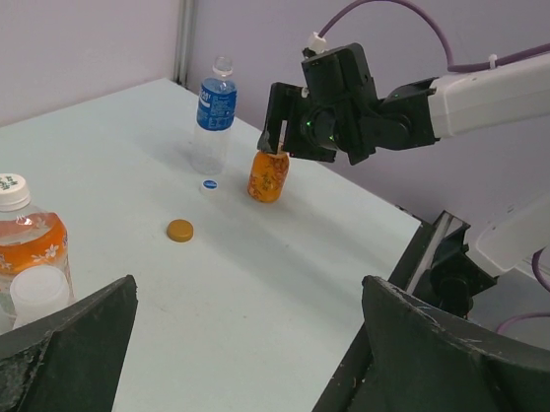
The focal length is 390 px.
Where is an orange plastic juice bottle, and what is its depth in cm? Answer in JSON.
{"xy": [18, 237], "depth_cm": 30.8}
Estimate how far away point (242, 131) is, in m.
0.855
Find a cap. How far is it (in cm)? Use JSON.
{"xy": [7, 192], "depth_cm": 28.8}
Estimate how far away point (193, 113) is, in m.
0.866
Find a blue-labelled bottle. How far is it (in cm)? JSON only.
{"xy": [217, 94], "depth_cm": 60.8}
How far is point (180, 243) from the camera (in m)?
0.585
